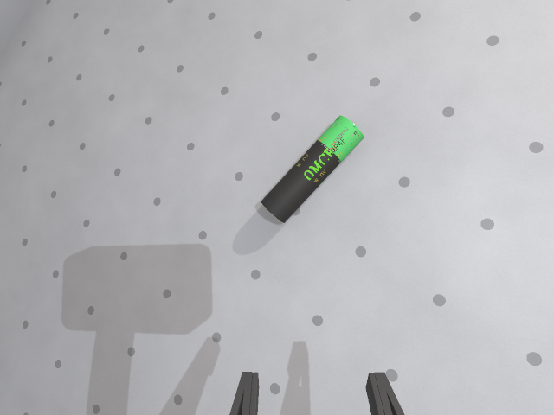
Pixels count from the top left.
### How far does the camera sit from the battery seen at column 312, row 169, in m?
0.185 m

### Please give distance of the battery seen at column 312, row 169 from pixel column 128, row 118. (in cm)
15.6 cm

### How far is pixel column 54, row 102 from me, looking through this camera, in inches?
11.4 in

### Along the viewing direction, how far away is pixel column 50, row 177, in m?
0.274 m

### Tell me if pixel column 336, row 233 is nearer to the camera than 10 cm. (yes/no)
No

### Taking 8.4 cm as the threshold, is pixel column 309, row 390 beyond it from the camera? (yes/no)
Yes

